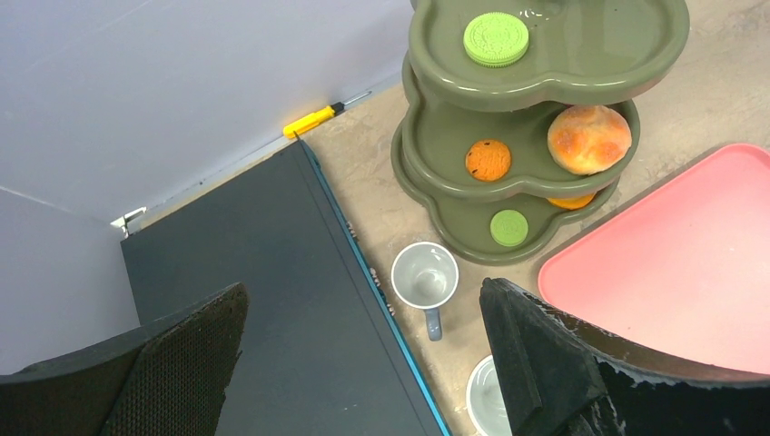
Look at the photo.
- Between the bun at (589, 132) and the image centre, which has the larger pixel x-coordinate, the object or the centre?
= the object
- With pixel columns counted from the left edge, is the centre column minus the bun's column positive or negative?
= negative
